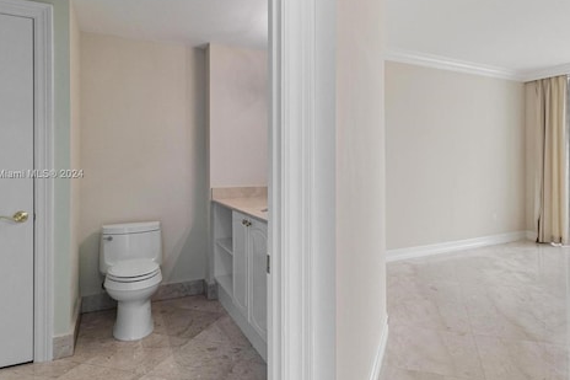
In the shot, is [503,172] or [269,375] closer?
[269,375]

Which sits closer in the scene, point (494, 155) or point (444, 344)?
point (444, 344)

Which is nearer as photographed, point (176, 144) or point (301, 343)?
point (301, 343)

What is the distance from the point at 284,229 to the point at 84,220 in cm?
273

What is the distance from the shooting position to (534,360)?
6.75 ft

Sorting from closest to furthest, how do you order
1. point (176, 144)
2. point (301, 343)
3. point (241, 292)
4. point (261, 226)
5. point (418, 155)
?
point (301, 343) → point (261, 226) → point (241, 292) → point (176, 144) → point (418, 155)

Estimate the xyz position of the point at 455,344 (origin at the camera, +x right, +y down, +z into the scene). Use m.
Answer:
(1.10, 0.99, 2.30)

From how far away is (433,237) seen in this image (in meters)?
4.55

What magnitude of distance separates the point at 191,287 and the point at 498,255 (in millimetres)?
3631

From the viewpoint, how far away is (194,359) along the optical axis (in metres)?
2.35

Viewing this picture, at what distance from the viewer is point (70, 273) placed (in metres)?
2.51

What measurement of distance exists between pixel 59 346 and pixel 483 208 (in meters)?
4.86

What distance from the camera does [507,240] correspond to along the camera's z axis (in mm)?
5092

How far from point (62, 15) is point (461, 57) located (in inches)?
162

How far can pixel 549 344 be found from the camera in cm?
221

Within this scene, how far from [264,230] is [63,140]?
143 centimetres

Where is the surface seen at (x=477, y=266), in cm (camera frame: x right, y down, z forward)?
(217, 86, 397)

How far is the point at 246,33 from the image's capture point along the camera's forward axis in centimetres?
302

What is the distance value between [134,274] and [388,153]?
9.72 ft

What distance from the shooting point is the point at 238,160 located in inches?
137

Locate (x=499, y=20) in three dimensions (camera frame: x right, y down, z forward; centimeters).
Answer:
(198, -156, 314)

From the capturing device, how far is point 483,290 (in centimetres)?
321

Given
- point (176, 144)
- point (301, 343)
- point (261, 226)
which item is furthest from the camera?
point (176, 144)
